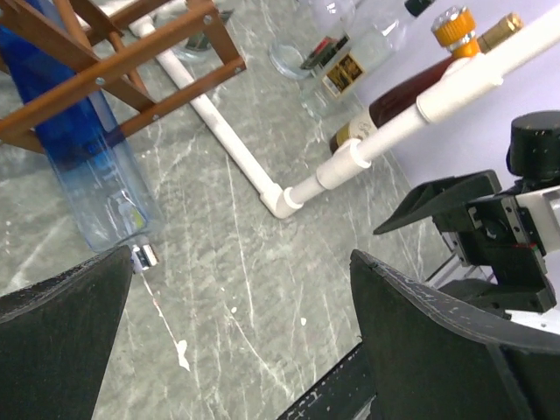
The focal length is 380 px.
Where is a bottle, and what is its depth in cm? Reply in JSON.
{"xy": [371, 47], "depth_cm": 58.5}
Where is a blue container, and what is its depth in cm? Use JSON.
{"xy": [115, 210], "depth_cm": 34.4}
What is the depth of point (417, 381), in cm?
8.8
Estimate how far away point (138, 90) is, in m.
0.38
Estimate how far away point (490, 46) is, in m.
0.49
